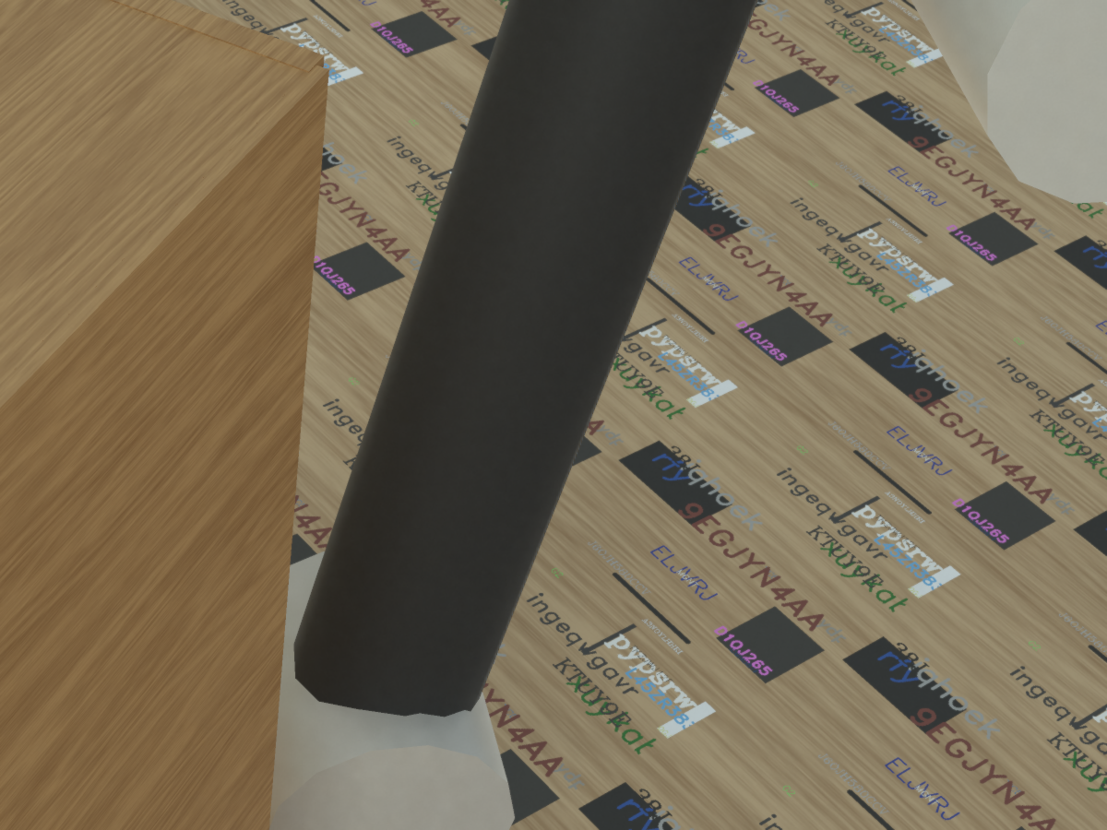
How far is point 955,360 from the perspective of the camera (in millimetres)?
1439

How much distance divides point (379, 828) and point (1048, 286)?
0.654 m

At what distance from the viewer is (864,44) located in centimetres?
165.3

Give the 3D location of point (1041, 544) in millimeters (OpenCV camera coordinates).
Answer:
(236, 63, 1341)

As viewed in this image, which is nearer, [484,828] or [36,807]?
[36,807]

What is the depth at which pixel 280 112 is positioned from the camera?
0.661 m

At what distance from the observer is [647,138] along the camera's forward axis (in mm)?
811

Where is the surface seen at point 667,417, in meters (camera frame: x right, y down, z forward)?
(0.057, 0.001, 1.379)

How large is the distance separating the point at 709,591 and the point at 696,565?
1.7 cm

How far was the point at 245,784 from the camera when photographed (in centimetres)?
82.5

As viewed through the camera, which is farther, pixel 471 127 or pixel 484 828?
pixel 484 828

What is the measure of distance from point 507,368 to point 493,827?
0.203 meters

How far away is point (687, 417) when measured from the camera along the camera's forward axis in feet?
4.529

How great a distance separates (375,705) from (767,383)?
497mm

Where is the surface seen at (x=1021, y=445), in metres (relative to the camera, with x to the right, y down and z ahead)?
(0.235, 0.016, 1.394)

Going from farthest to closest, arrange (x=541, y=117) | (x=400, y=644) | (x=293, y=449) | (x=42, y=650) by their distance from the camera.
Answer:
(x=400, y=644)
(x=541, y=117)
(x=293, y=449)
(x=42, y=650)

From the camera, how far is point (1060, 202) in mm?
1556

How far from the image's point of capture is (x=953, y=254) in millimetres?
1507

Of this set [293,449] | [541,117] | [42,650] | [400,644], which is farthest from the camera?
[400,644]

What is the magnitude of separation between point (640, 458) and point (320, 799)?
1.416 ft

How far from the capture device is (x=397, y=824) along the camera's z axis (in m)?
0.973

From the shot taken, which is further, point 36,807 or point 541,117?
point 541,117

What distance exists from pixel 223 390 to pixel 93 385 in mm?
79
